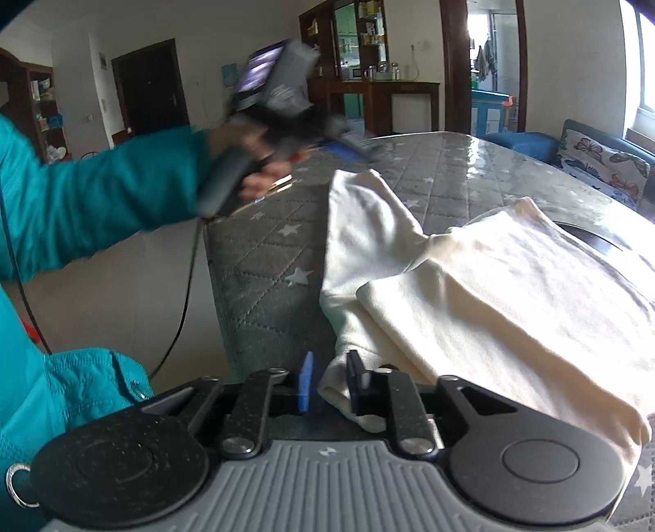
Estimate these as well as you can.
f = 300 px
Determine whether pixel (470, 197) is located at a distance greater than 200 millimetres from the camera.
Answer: Yes
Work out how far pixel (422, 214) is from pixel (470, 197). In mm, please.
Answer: 97 millimetres
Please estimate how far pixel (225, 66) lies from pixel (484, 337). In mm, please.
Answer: 5147 millimetres
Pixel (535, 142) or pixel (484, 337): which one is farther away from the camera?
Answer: Pixel (535, 142)
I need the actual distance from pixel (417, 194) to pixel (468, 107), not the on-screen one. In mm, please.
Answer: 2745 millimetres
